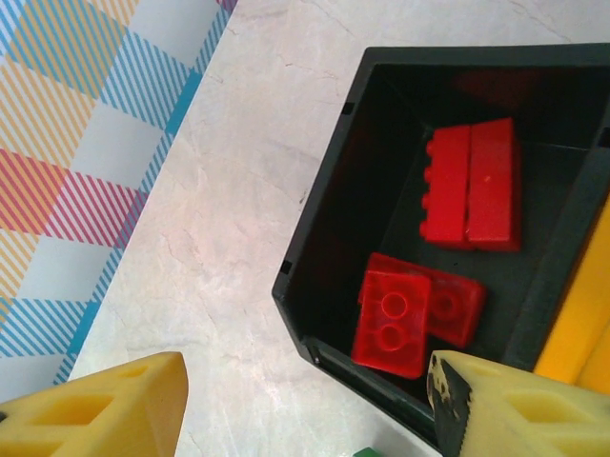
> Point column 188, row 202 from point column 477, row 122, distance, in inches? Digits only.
12
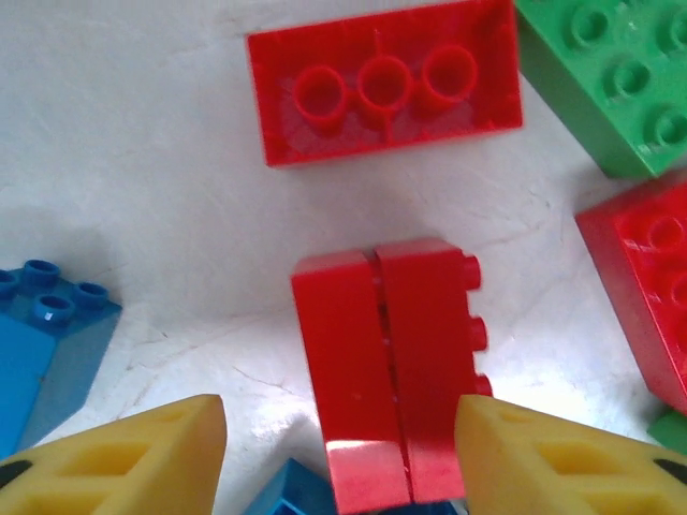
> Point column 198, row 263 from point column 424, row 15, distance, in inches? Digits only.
4
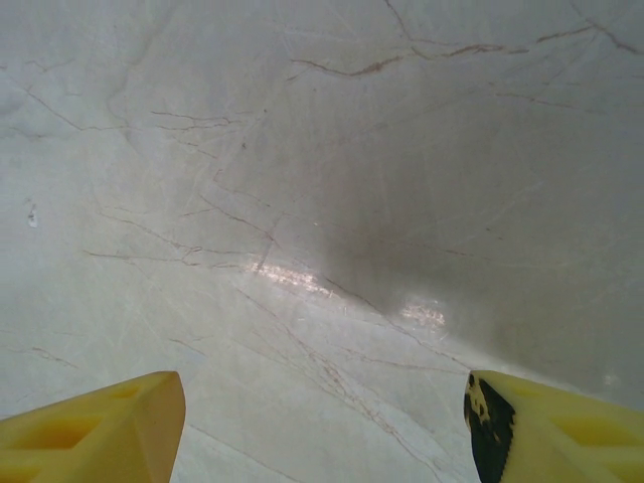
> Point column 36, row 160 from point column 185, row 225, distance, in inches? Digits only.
3
